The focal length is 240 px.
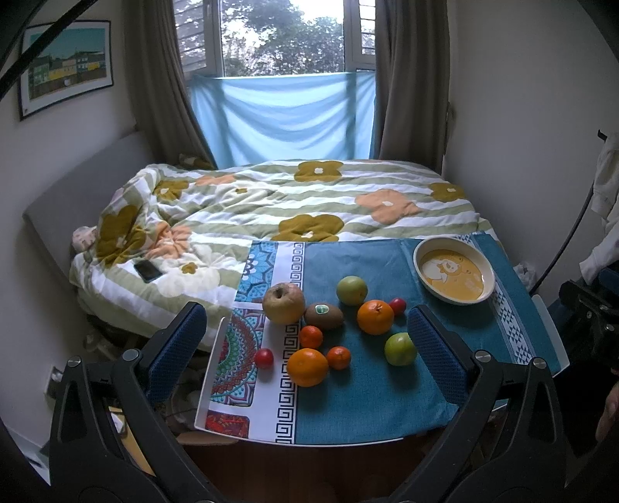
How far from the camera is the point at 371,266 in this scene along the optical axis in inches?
19.51

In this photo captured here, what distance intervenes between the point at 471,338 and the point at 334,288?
28.7 cm

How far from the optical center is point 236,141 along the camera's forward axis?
159.9 cm

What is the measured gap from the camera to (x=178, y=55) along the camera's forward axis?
1067mm

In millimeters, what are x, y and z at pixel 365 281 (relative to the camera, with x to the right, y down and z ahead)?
(116, 89, 464)

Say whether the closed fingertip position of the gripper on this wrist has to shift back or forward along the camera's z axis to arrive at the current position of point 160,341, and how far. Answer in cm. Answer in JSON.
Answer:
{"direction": "back", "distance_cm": 5.5}

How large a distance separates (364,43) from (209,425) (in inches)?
76.60

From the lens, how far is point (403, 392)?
0.28 meters

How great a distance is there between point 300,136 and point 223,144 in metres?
0.58

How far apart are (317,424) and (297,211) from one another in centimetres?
86.2

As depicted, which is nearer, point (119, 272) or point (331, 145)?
point (119, 272)

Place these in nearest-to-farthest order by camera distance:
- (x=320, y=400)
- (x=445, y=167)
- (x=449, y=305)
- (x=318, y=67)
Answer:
(x=320, y=400)
(x=449, y=305)
(x=318, y=67)
(x=445, y=167)

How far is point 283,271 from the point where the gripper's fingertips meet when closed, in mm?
369

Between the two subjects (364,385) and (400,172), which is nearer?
(364,385)

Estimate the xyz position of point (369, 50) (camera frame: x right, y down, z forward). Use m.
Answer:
(0.425, -1.299, 1.238)

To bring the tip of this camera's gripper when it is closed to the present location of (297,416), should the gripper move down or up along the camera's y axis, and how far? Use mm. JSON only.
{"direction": "down", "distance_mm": 215}

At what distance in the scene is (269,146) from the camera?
5.368 feet

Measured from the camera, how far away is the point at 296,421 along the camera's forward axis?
0.835 ft

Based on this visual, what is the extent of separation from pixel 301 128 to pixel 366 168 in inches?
23.80

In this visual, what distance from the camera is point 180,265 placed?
0.79m

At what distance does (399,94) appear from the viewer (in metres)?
1.26

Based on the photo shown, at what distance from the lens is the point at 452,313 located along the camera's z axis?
0.38m

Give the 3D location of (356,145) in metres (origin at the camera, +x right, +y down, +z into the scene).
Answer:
(0.358, -0.684, 1.665)

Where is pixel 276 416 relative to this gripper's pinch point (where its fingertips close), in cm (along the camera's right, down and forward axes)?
(-4.3, 21.6, 12.9)

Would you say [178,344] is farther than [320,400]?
No

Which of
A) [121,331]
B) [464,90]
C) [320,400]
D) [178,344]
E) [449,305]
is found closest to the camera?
[178,344]

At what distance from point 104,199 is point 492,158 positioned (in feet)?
7.00
